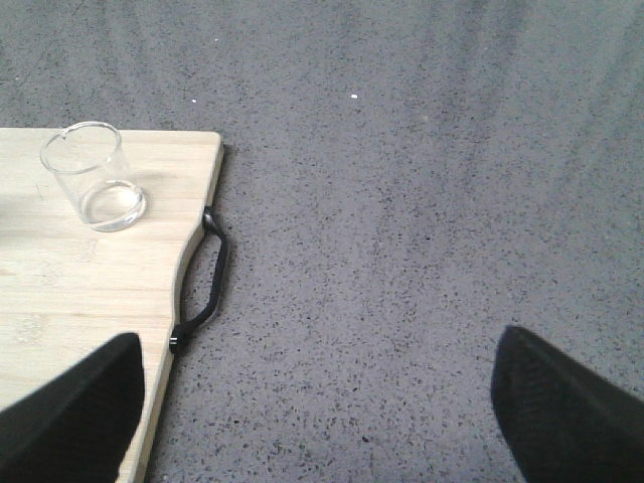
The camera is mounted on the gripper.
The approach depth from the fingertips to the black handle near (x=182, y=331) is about 162 millimeters.
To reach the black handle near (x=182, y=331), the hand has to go left.
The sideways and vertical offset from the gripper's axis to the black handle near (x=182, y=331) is 85 millimeters to the left and 91 millimeters down.
